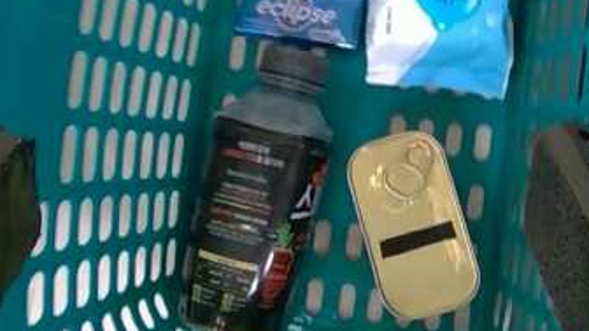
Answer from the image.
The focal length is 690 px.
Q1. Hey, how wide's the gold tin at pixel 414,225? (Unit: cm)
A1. 5.5 centimeters

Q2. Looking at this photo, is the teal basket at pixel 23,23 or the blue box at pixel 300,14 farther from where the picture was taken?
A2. The blue box

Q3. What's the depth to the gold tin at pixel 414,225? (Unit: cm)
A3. 38.0 centimeters

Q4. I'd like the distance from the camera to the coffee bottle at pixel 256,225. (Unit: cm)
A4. 36.8 centimeters

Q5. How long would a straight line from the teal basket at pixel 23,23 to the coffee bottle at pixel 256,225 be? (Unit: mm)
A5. 165 millimeters

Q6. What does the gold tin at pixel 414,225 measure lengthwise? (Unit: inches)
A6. 4.0 inches

